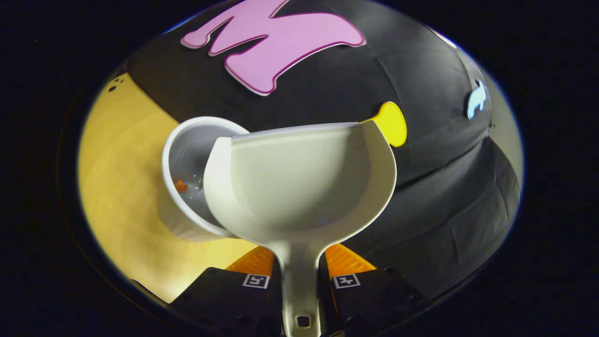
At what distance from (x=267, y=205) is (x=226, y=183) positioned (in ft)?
0.185

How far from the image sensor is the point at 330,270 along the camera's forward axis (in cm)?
7.7

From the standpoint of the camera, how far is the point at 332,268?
0.261 feet

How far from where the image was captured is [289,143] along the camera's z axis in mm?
171

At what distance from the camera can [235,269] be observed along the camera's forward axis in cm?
7.5

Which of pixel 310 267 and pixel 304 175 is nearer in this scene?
pixel 310 267

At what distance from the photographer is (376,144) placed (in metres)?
0.150

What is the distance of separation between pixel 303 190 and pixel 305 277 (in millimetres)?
99

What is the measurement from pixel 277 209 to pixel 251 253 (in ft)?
0.206

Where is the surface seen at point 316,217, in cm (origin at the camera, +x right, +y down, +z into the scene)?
(1.6, 5.2, 14.6)

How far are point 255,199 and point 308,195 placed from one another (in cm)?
5.8

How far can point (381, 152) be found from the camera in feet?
0.461

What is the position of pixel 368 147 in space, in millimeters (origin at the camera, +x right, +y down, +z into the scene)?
(79, -33, 160)

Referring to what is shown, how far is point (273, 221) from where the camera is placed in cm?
14.9

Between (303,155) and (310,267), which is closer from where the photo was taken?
(310,267)

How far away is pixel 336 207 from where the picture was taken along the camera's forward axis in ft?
0.483
